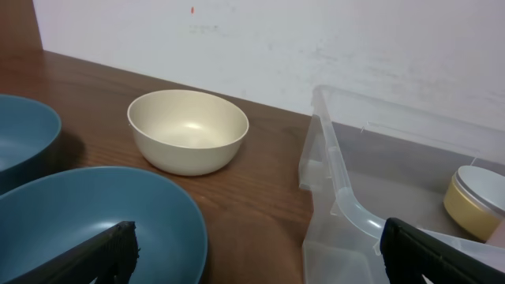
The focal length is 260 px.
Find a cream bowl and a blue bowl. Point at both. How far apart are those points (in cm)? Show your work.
Cream bowl: at (190, 126), depth ≈ 43.8 cm
Blue bowl: at (61, 208), depth ≈ 24.1 cm
Difference in the image plane ≈ 11.6 cm
Depth difference = 43.8 - 24.1 = 19.7 cm
Distance = sqrt(difference in the image plane^2 + depth difference^2) = sqrt(11.6^2 + 19.7^2) = 22.9 cm
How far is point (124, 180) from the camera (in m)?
0.264
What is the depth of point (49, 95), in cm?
44.8
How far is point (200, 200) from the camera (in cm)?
32.1
